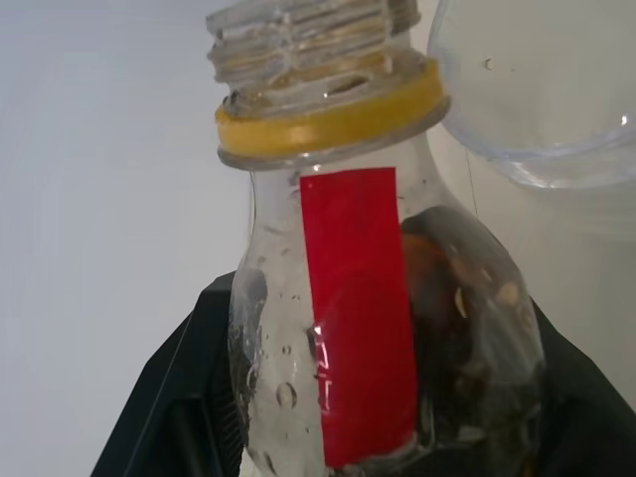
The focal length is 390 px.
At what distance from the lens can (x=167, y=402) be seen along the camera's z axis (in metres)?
0.059

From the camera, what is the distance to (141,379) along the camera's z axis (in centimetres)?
6.3

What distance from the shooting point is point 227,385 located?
6.6 cm

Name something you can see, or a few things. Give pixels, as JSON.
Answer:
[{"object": "drink", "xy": [467, 349]}]

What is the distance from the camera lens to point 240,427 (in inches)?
2.67

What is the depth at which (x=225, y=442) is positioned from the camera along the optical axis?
66mm

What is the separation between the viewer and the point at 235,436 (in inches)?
2.67

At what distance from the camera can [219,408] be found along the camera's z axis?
0.208 feet

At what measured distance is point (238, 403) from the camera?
0.218 feet
